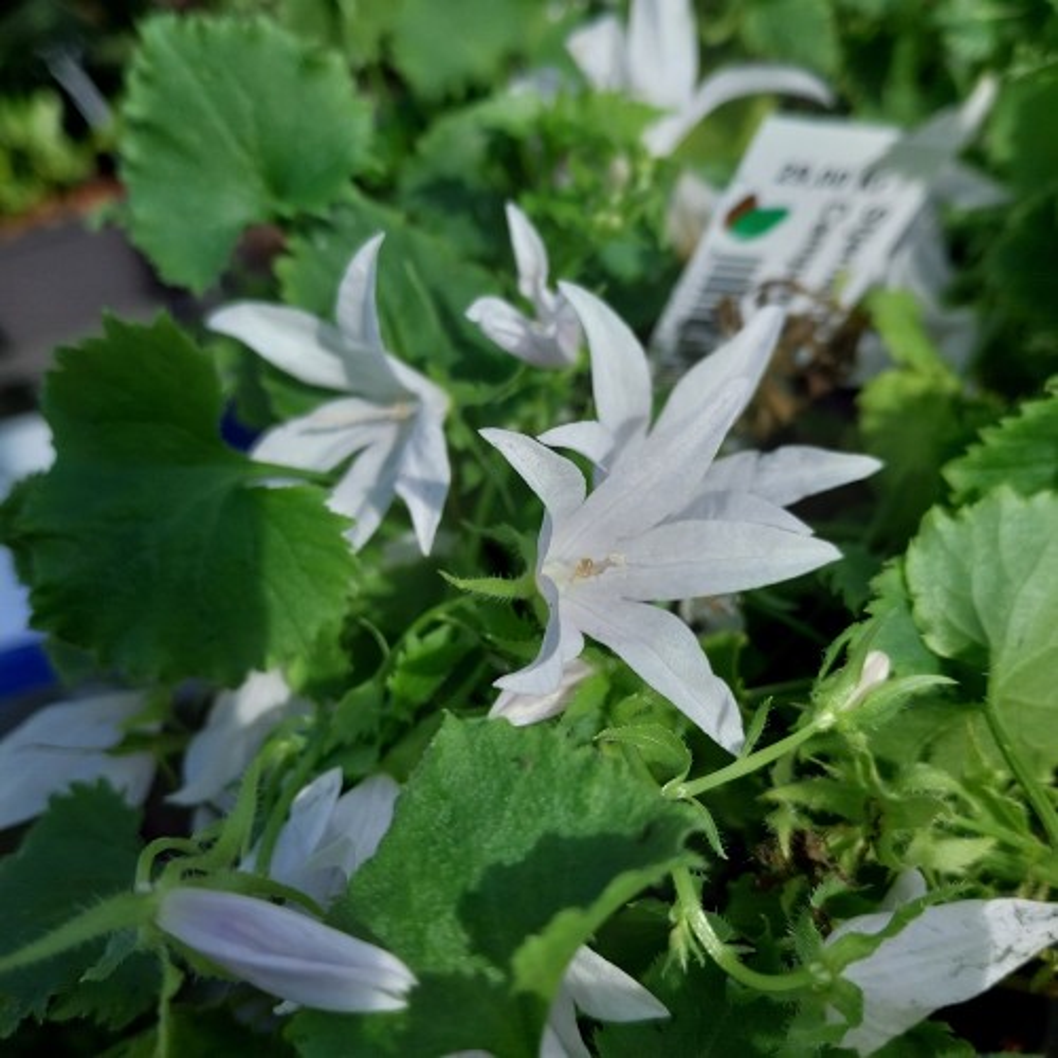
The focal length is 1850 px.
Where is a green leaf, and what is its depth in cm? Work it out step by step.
Position in the image: (231, 138)
Endpoints: (142, 248), (305, 43)
Apparent size = √((305 - 142)² + (248 - 43)²) = 262 px
True size ≈ 3.1 cm
Depth = focal length × true size / apparent size = 1850 × 3.1 / 262 = 21.9 cm
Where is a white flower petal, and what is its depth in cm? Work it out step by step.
Position in the image: (286, 951)
Endpoints: (159, 904), (405, 995)
Apparent size = √((405 - 159)² + (995 - 904)²) = 262 px
True size ≈ 2.0 cm
Depth = focal length × true size / apparent size = 1850 × 2.0 / 262 = 14.1 cm
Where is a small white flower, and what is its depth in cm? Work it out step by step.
Position in the image: (652, 538)
Endpoints: (623, 326), (648, 682)
Apparent size = √((648 - 623)² + (682 - 326)²) = 357 px
True size ≈ 3.1 cm
Depth = focal length × true size / apparent size = 1850 × 3.1 / 357 = 16.1 cm
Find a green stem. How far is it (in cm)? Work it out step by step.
Position in the image: (743, 764)
Endpoints: (667, 796), (819, 726)
Apparent size = √((819 - 667)² + (796 - 726)²) = 167 px
True size ≈ 1.4 cm
Depth = focal length × true size / apparent size = 1850 × 1.4 / 167 = 15.5 cm
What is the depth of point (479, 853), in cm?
14.8
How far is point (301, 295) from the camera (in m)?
0.21
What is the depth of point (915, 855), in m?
0.16
